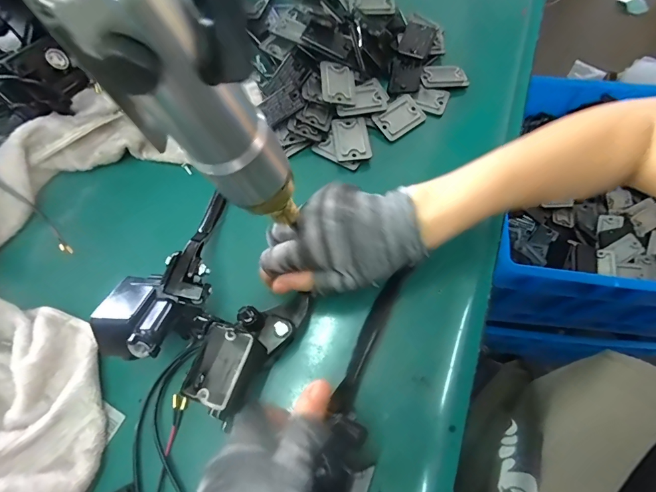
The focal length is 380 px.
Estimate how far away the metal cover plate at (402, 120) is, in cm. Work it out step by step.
Endpoints: (379, 130), (417, 104)
Real size ~ 4.9 cm
Apparent size = sqrt((417 - 379)**2 + (130 - 104)**2) = 46 px
Depth = focal length * real size / apparent size = 380 * 4.9 / 46 = 40.5 cm
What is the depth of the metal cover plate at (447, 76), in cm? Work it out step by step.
Endpoints: (420, 78), (467, 76)
Real size ~ 5.2 cm
Apparent size = sqrt((467 - 420)**2 + (78 - 76)**2) = 47 px
Depth = focal length * real size / apparent size = 380 * 5.2 / 47 = 42.0 cm
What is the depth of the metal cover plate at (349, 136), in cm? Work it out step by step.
Endpoints: (349, 118), (355, 160)
Real size ~ 4.4 cm
Apparent size = sqrt((355 - 349)**2 + (160 - 118)**2) = 42 px
Depth = focal length * real size / apparent size = 380 * 4.4 / 42 = 39.8 cm
